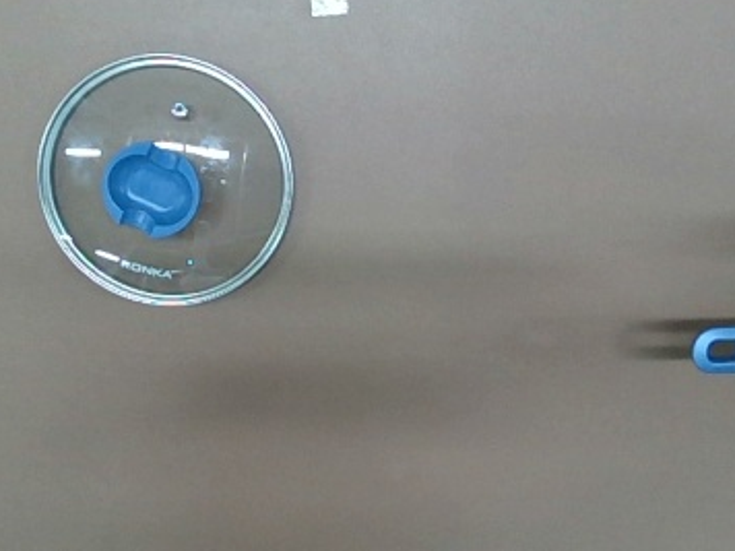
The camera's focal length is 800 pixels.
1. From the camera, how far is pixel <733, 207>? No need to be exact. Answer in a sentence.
From the lens, pixel <733, 207> is about 57 cm away.
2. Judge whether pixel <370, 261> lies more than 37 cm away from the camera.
Yes
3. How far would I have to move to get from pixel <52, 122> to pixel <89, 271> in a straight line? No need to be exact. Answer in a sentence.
The 3D distance between pixel <52, 122> and pixel <89, 271> comes to 10 cm.
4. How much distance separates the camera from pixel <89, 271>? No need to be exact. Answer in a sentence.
The distance from the camera to pixel <89, 271> comes out to 55 cm.
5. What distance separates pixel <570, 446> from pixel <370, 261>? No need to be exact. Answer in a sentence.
The segment joining pixel <570, 446> and pixel <370, 261> has a length of 21 cm.
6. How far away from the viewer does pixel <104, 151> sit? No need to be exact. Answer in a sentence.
Pixel <104, 151> is at a depth of 53 cm.
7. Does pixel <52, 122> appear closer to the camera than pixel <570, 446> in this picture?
Yes
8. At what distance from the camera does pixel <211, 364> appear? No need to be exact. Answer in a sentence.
The distance between the lens and pixel <211, 364> is 58 cm.
